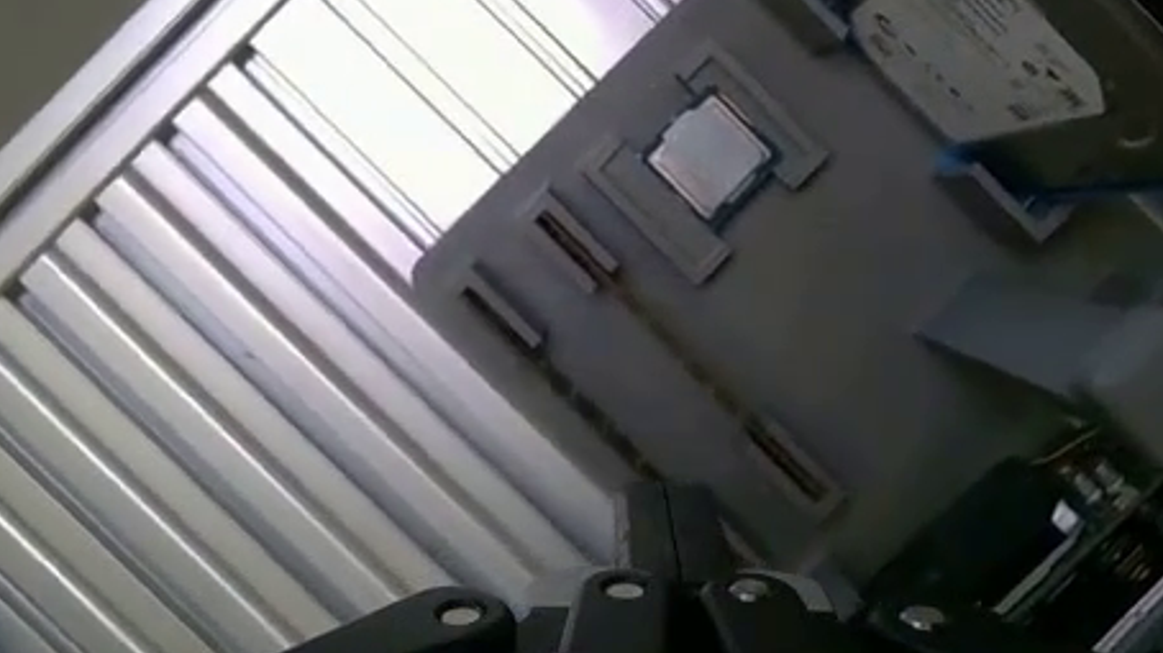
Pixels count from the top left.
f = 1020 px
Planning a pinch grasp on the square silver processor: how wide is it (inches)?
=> about 1.3 inches
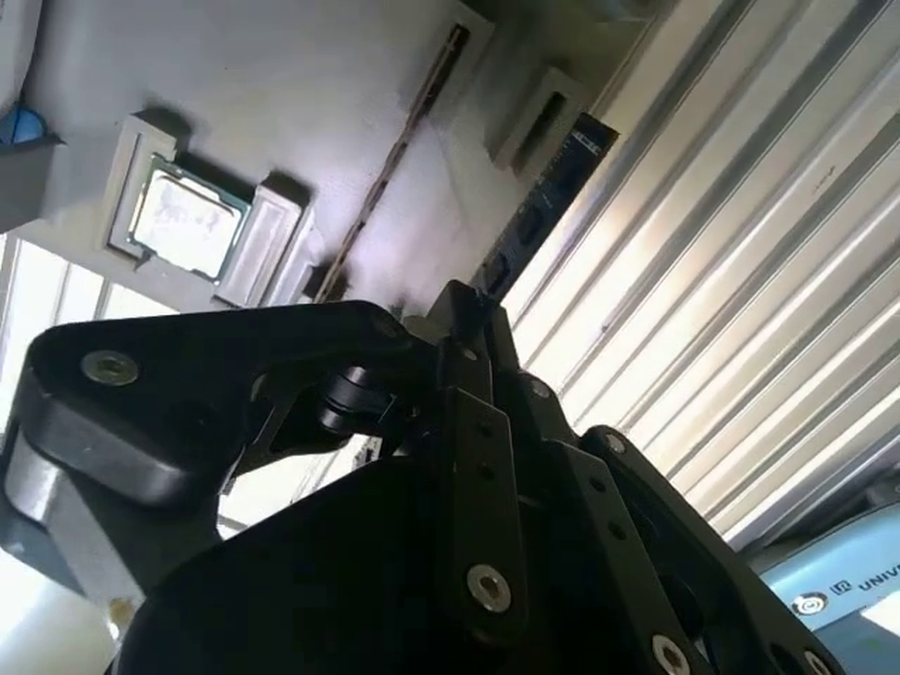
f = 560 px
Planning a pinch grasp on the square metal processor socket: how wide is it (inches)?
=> about 1.4 inches
